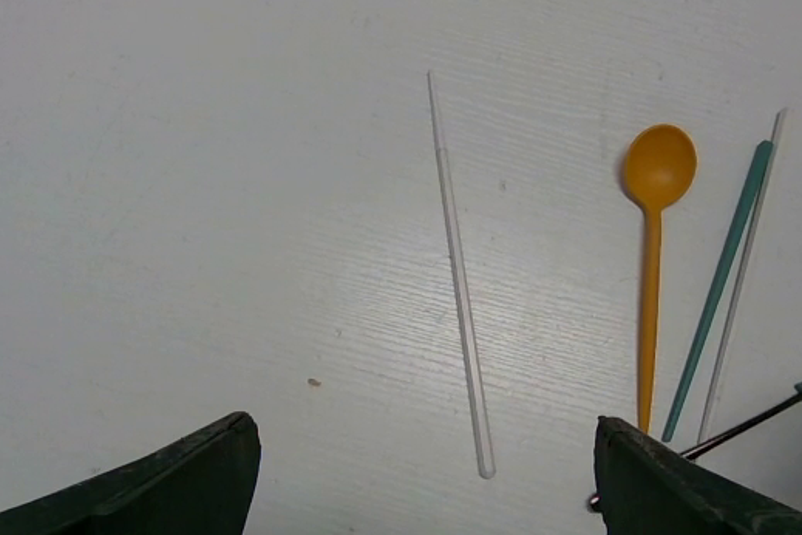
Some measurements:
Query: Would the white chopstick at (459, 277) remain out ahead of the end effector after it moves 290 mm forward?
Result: No
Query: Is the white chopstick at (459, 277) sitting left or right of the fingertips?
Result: Right, as far as I can tell.
